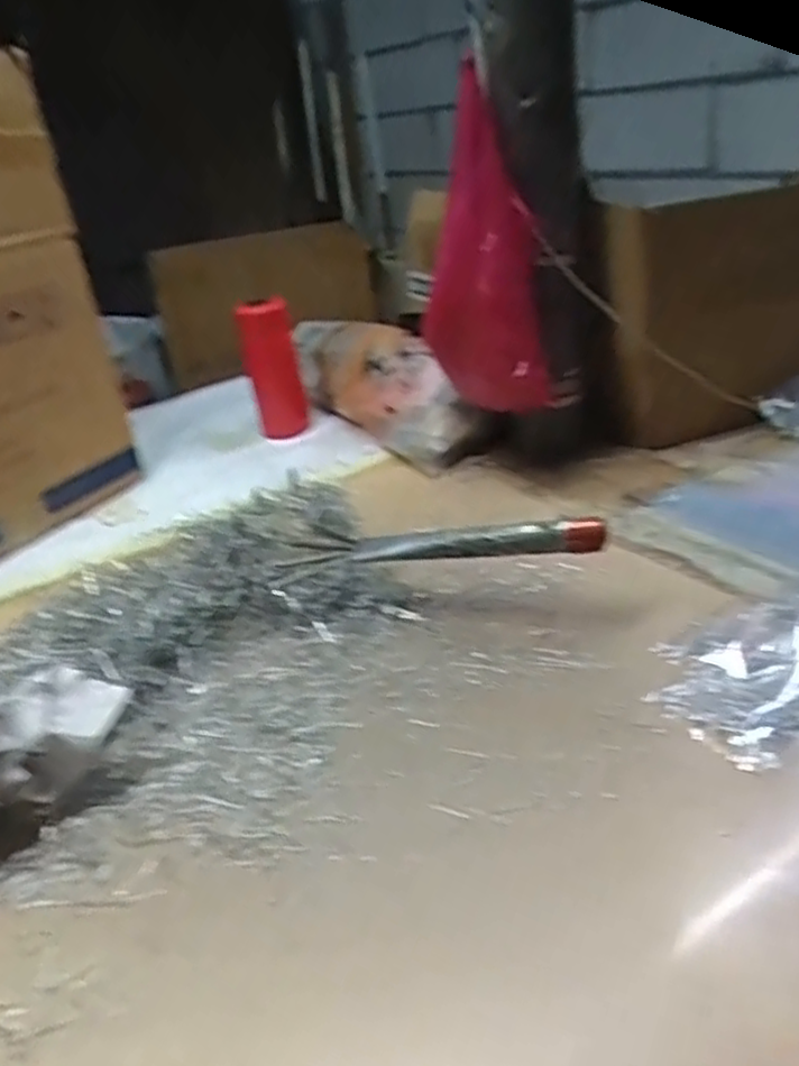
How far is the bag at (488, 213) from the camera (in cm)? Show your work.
Edges: (463, 60), (500, 412)
Actual size ≈ 35.7 cm
Size in pixels = √((500 − 463)² + (412 − 60)²) = 354 px
Focal length ≈ 820 px
Distance from the camera = focal length × actual size ÷ size in pixels = 820 × 35.7 ÷ 354 = 82.7 cm
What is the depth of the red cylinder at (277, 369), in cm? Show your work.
Edges: (258, 301), (286, 439)
Actual size ≈ 18.7 cm
Size in pixels = √((286 − 258)² + (439 − 301)²) = 141 px
Distance from the camera = focal length × actual size ÷ size in pixels = 820 × 18.7 ÷ 141 = 108.8 cm
